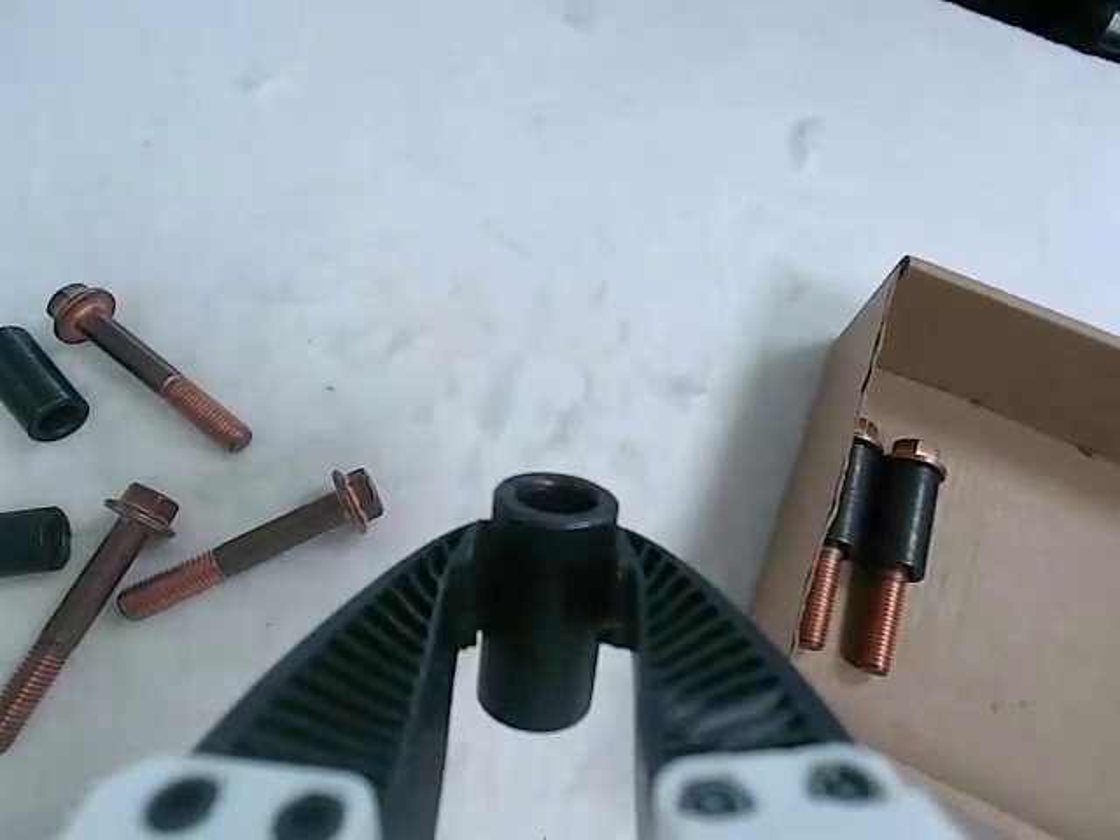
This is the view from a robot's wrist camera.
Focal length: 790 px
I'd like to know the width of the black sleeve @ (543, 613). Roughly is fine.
Looks like 2 centimeters.
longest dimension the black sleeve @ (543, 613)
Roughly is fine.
Estimated 4 centimeters.
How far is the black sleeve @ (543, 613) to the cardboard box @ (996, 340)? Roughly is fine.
Around 22 centimeters.
